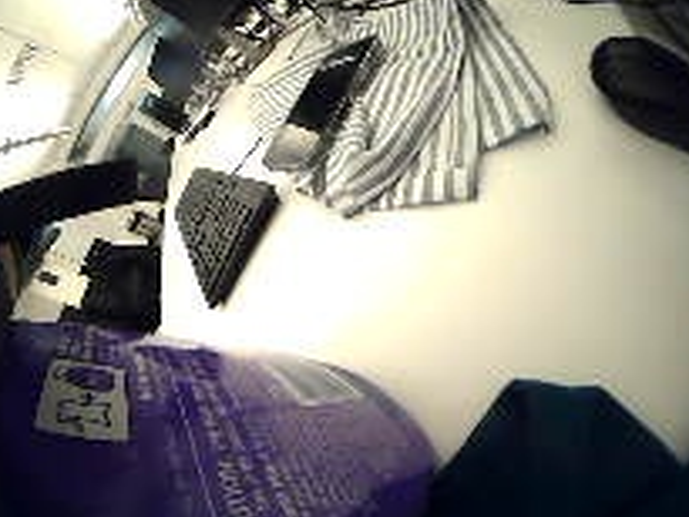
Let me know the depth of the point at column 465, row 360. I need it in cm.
11.5
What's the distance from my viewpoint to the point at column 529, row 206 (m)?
0.118
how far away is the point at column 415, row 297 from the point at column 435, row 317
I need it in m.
0.017
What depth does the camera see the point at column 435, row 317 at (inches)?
5.2
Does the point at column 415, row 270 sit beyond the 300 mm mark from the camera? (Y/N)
N
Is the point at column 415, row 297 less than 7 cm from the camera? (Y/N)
N
